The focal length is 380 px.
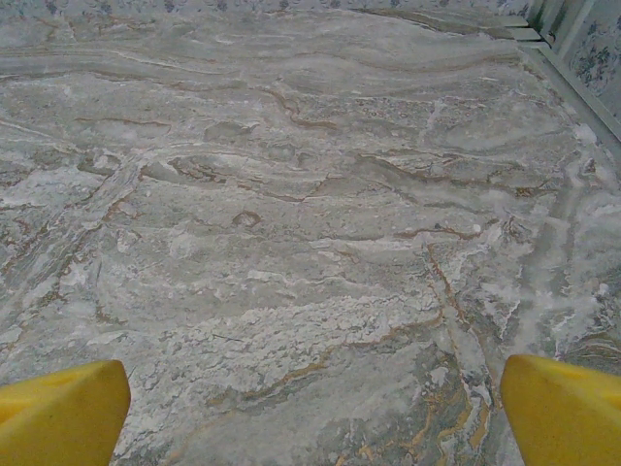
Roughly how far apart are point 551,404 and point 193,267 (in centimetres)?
15.4

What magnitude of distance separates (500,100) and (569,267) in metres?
0.14

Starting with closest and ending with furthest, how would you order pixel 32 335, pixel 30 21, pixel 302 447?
pixel 302 447, pixel 32 335, pixel 30 21

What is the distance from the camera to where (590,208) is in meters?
0.21

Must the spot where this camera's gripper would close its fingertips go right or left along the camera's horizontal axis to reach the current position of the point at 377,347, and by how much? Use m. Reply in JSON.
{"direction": "right", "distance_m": 0.027}

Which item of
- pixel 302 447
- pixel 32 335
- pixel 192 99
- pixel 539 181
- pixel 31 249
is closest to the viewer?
pixel 302 447

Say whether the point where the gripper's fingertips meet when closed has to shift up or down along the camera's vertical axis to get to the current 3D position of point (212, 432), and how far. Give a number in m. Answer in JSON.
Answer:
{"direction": "down", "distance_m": 0.039}

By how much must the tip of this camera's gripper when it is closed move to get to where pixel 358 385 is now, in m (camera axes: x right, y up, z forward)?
(0.018, -0.026, 0.059)

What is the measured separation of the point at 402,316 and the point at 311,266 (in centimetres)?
4.9

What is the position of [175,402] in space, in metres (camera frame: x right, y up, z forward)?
(-0.054, -0.066, 0.148)

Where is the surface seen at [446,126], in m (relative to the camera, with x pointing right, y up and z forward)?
(0.092, 0.073, 0.257)

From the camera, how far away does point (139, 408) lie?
146 mm

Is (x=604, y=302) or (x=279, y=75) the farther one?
(x=279, y=75)

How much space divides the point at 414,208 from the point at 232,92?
0.16 metres

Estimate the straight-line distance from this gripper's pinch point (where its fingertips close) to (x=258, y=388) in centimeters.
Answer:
6.8

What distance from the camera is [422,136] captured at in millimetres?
250

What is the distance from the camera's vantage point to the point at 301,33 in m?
0.34

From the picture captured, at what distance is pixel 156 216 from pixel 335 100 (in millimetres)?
150

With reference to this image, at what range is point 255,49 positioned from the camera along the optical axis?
0.32 m

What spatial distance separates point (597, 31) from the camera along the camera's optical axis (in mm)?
365

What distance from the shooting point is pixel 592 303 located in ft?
0.58

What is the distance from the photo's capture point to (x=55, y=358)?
158 millimetres

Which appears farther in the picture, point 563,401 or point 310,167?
point 310,167

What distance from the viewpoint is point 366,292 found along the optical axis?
17.8cm

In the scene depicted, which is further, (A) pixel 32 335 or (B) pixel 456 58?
(B) pixel 456 58

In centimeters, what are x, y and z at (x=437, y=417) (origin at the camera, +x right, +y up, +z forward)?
(4.8, -7.1, 14.5)

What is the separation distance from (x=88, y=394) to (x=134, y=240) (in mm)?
128
